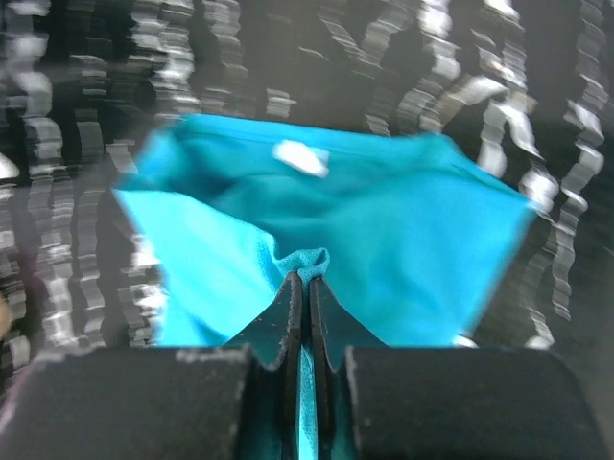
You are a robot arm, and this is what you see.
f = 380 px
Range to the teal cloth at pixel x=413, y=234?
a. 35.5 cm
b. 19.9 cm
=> b
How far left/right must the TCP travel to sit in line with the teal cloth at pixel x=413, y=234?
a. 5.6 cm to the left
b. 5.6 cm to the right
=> b
